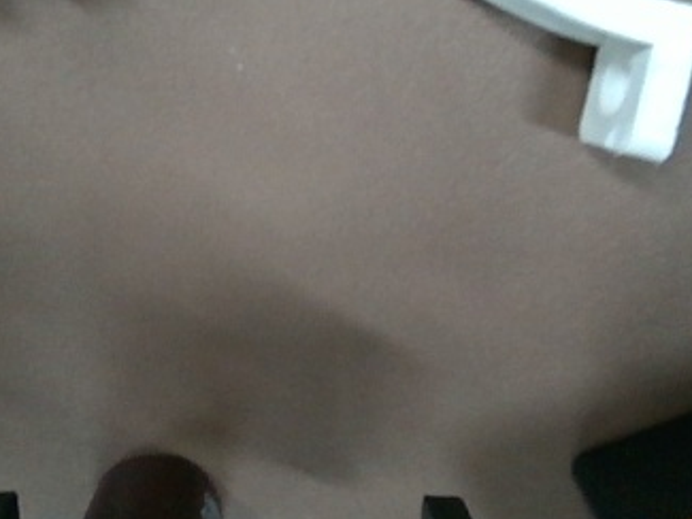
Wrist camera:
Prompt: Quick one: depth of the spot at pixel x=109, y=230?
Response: Roughly 6.5 inches

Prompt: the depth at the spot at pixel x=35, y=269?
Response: Roughly 6.5 inches

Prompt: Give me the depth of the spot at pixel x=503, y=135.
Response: Roughly 6.4 inches

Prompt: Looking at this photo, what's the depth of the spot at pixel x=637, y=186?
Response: Roughly 6.6 inches

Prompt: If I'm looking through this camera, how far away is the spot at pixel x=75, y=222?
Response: Roughly 6.4 inches

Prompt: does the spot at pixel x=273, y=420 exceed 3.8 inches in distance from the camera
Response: Yes

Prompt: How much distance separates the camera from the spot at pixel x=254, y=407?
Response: Roughly 7.0 inches

